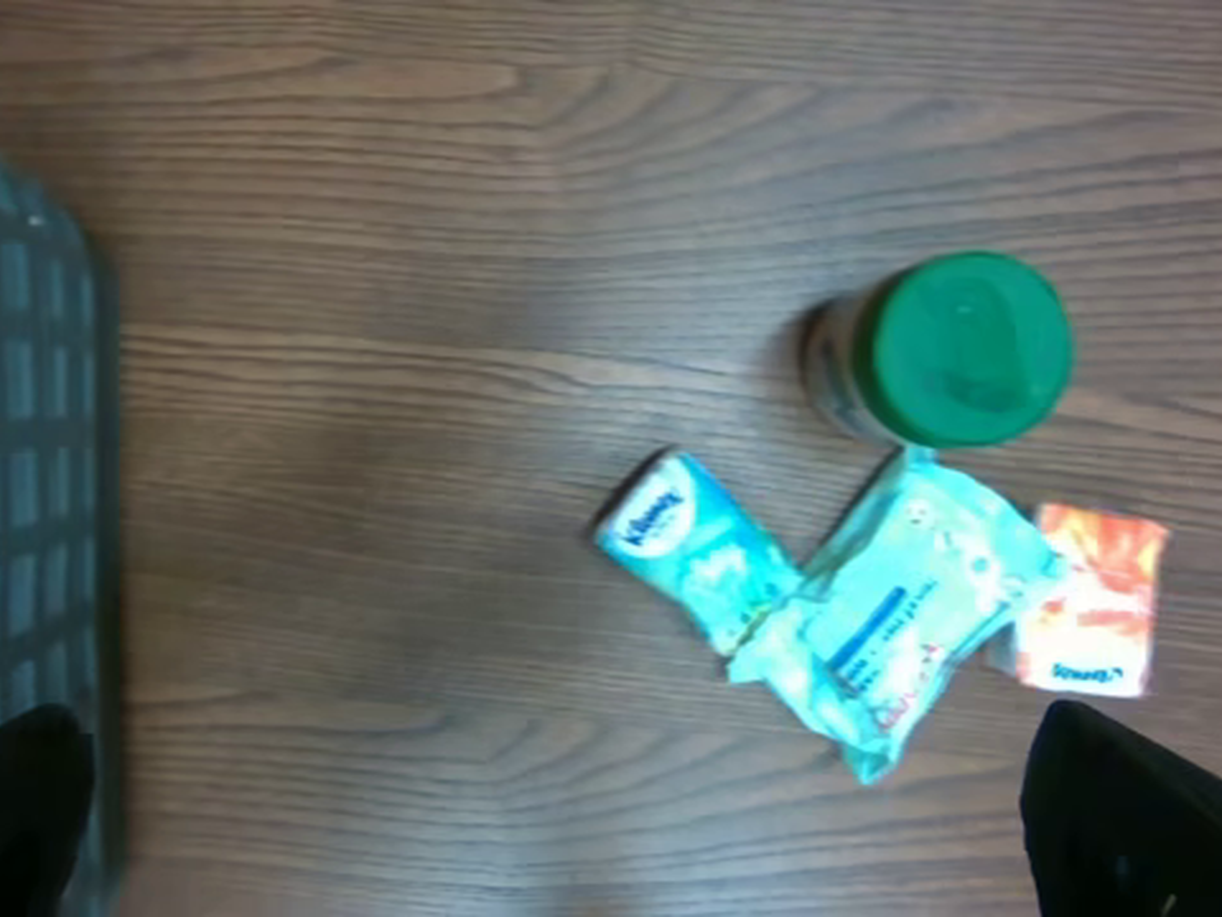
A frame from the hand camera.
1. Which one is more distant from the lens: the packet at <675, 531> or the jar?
The packet is further away.
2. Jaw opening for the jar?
About 0.062 metres across.
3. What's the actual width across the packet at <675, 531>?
About 0.047 metres across.
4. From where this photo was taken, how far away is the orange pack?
0.327 metres.
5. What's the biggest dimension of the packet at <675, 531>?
Looks like 0.074 metres.
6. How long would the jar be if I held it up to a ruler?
Around 0.092 metres long.
